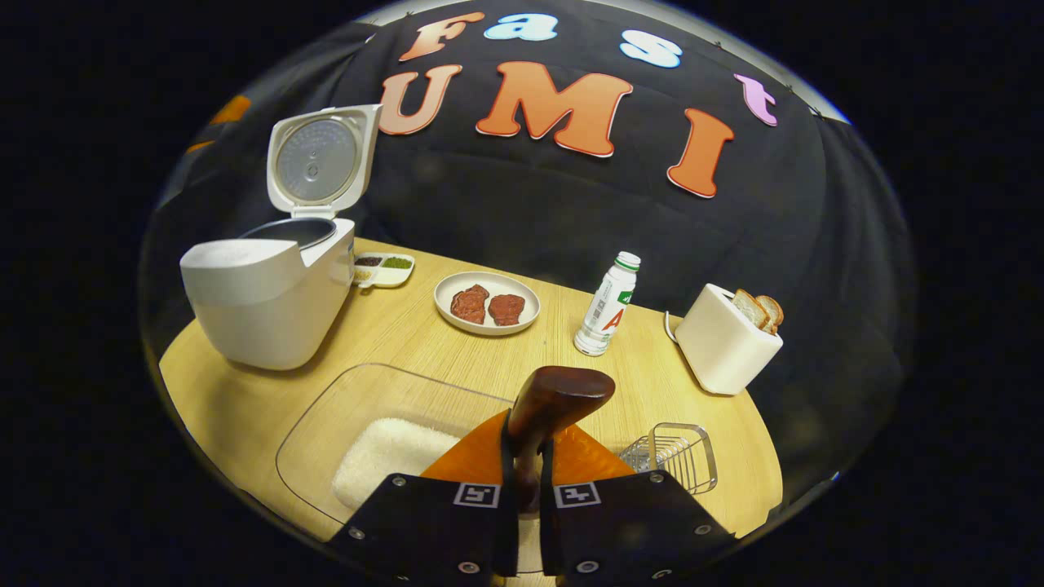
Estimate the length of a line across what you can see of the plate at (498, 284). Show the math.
Actual size ≈ 20.8 cm
Edges: (434, 296), (539, 311)
Apparent size = √((539 − 434)² + (311 − 296)²) = 106 px
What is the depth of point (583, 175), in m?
0.583
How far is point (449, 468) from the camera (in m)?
0.080
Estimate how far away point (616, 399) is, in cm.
34.9
